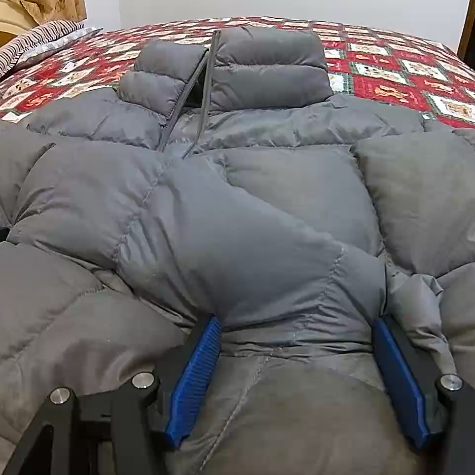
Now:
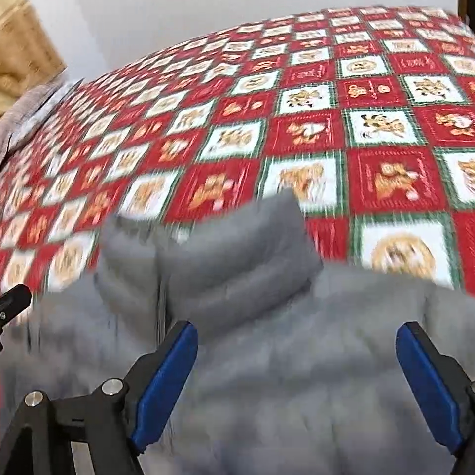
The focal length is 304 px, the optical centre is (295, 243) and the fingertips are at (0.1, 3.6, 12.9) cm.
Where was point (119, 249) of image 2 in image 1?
[163, 48]
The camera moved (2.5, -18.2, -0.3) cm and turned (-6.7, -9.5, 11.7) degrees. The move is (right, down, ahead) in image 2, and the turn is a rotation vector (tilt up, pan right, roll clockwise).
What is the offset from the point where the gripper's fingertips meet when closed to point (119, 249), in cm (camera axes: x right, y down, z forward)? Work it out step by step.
Match in image 1: (163, 48)
Lens distortion: too large to triangulate
Depth by eye ≈ 21.9 cm
Right of the camera ≈ -14.4 cm
Down from the camera ≈ 0.5 cm
Offset = (right, down, depth) - fingertips = (-14.4, 0.5, 21.9) - (0.1, 3.6, 12.9) = (-14.5, -3.1, 9.0) cm
If I closed now, would that point be between the fingertips? no
